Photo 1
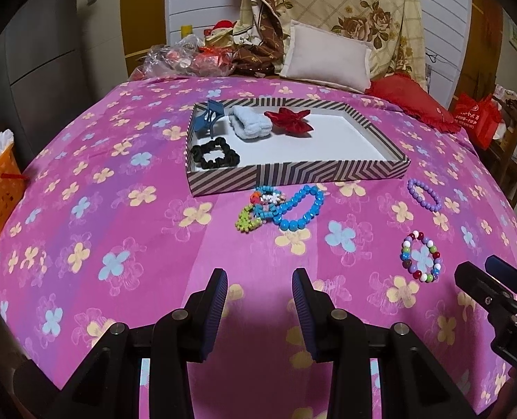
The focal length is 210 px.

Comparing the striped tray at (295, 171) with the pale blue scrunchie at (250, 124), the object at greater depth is the pale blue scrunchie.
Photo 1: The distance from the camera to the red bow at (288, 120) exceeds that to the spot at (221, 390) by 8.8 inches.
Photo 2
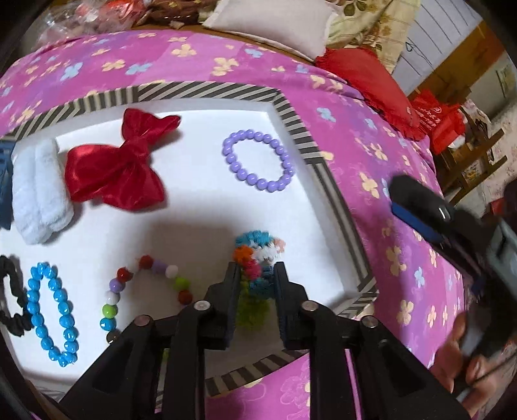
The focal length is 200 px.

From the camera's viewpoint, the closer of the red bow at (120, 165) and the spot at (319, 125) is the red bow at (120, 165).
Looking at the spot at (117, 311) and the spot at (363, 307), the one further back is the spot at (363, 307).
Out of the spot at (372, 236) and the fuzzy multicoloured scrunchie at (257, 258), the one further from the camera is the spot at (372, 236).
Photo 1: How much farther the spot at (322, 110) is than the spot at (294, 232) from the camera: 7.9 inches.
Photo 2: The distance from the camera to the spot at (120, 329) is 3.5 inches.
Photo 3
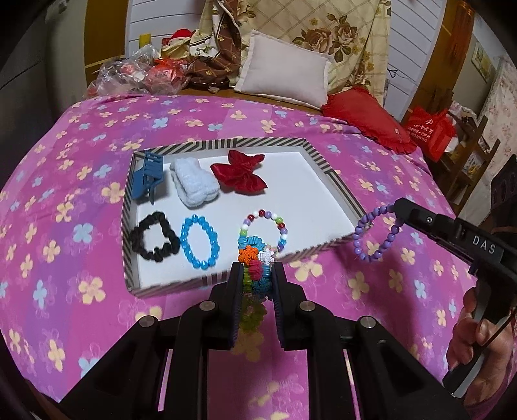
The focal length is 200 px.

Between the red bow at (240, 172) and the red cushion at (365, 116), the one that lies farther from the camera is the red cushion.
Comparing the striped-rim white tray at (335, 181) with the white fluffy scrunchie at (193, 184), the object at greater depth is the striped-rim white tray.
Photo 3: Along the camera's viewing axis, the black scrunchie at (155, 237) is 8.8 inches out.
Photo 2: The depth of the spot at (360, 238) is 5.5 inches.
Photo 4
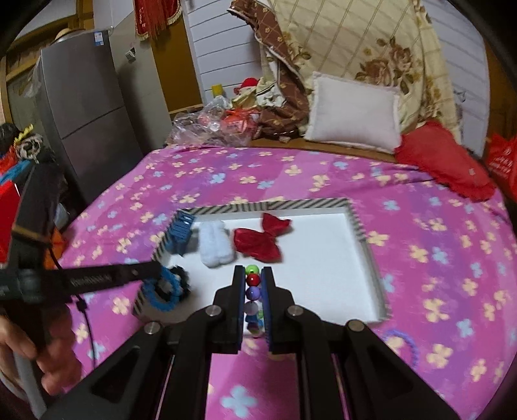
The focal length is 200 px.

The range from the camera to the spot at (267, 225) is 13.0 inches.
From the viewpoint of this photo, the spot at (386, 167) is 16.6 inches away.
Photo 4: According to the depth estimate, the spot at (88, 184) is 37.9 inches from the camera.
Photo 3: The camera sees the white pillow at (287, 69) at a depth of 26.3 inches.
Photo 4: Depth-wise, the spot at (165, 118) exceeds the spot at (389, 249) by 42.1 inches.
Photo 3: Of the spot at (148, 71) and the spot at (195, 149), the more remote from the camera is the spot at (148, 71).
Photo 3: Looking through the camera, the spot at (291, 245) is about 10.2 inches away.
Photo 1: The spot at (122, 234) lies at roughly 8.2 inches from the camera.
